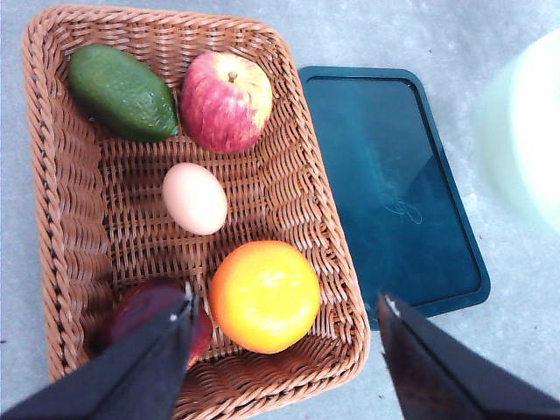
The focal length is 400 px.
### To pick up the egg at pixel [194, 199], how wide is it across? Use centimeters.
5.8 centimeters.

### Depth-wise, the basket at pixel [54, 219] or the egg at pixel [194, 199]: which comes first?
The basket.

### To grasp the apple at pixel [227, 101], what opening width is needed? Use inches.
2.7 inches.

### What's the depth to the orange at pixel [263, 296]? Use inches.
10.3 inches.

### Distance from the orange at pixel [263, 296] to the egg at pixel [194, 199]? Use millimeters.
86 millimeters.

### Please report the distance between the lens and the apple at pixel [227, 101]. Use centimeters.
28.6 centimeters.

